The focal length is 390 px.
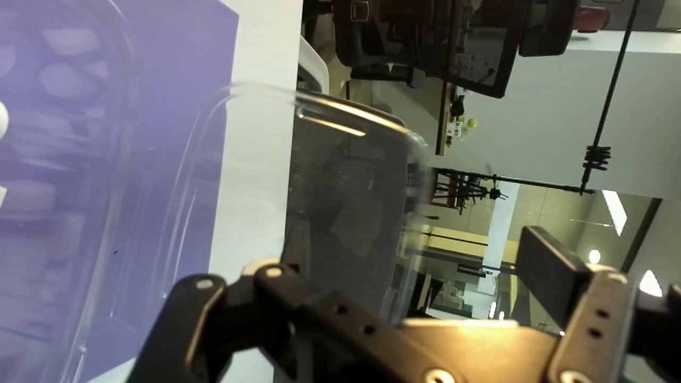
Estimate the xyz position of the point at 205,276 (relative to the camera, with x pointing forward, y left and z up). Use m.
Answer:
(0.110, 0.039, -0.023)

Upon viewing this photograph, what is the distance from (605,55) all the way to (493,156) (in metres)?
0.963

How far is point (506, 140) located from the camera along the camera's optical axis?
295.2 centimetres

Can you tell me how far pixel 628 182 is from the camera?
2.886m

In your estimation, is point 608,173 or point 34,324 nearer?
point 34,324

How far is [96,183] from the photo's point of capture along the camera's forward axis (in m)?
0.213

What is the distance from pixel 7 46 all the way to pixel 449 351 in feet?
0.689

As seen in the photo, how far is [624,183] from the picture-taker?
289.4 cm

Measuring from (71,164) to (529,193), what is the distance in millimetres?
3989

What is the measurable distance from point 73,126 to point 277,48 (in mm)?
215

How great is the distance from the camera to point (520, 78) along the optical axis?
2.646m

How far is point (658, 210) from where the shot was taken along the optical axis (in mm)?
3242

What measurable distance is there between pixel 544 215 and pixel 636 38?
6.132ft

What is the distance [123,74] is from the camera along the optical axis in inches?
8.71

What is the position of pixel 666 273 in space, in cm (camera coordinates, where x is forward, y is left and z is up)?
(307.4, -254.3, -62.6)

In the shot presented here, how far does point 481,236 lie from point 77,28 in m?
4.006

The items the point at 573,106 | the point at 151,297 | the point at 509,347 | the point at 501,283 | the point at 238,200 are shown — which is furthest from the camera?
the point at 501,283

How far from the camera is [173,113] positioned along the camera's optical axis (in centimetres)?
26.1

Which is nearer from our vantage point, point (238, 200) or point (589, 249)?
point (238, 200)

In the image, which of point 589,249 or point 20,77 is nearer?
point 20,77

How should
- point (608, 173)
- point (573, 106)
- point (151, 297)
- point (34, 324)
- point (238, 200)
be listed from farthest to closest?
point (608, 173)
point (573, 106)
point (238, 200)
point (151, 297)
point (34, 324)

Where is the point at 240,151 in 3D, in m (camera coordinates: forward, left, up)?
(0.341, 0.090, 0.037)

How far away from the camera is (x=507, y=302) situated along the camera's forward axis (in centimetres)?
385.4
